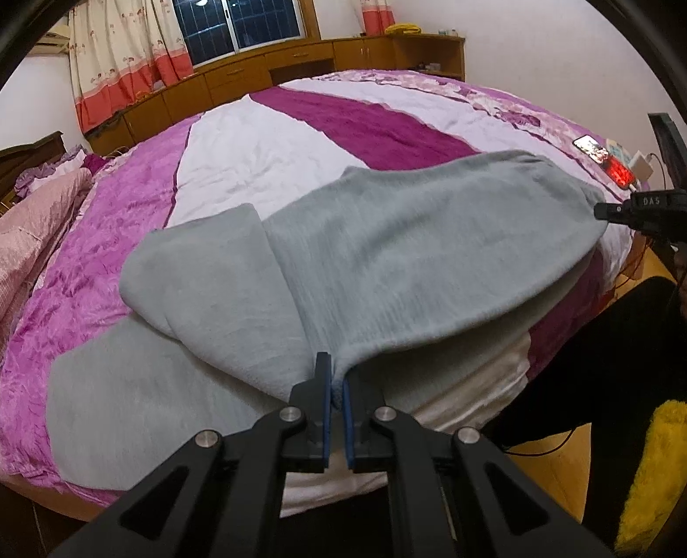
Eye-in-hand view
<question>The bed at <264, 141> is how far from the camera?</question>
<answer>45.2 cm</answer>
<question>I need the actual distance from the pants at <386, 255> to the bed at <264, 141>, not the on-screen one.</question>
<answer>40.2 cm</answer>
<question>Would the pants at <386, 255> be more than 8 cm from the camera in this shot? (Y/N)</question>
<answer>Y</answer>
